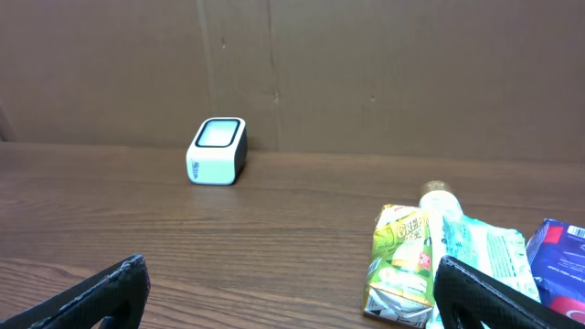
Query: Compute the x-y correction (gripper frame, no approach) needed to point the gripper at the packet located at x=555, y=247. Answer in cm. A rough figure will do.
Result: 25 cm to the right, then 12 cm down
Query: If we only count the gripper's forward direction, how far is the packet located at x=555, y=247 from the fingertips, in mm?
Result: 149 mm
